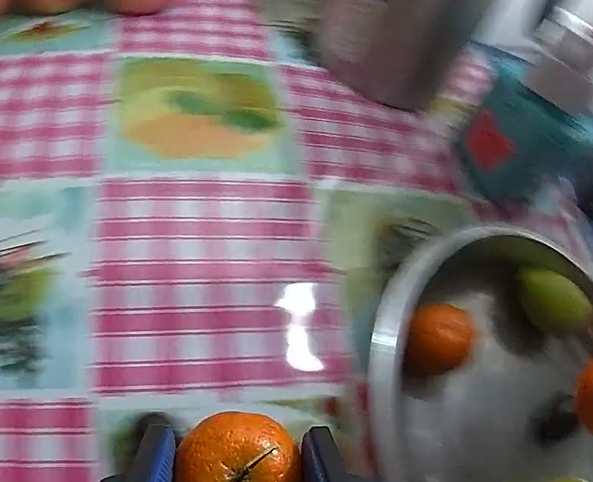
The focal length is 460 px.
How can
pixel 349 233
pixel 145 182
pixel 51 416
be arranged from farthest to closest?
pixel 349 233 > pixel 145 182 > pixel 51 416

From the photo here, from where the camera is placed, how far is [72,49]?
0.30 m

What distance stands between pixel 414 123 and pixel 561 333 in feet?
0.63

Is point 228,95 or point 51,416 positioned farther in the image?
point 228,95

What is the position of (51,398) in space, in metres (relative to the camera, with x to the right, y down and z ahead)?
(-0.107, 0.067, 0.174)

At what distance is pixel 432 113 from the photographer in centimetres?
37.3

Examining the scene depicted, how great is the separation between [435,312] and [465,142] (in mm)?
172

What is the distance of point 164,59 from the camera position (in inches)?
12.28

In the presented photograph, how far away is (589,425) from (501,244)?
13.0cm

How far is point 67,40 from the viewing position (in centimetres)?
30.4

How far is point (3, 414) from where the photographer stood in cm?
16.3

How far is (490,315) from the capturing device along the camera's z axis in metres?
0.27

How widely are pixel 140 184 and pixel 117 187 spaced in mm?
13

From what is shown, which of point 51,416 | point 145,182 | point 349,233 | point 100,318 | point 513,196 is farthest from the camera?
point 513,196

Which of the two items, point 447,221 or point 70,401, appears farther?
point 447,221

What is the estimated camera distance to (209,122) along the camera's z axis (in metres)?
0.29

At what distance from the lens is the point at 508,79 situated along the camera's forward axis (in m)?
0.28

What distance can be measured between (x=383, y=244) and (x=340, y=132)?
0.09m

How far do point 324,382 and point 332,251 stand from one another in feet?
0.25

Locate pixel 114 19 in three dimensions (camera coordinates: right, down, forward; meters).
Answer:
(-0.142, -0.191, 0.333)

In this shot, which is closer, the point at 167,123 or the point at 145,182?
the point at 145,182

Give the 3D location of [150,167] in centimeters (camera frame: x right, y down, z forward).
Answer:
(-8.2, -4.4, 25.4)

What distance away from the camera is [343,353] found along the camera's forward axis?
228 millimetres
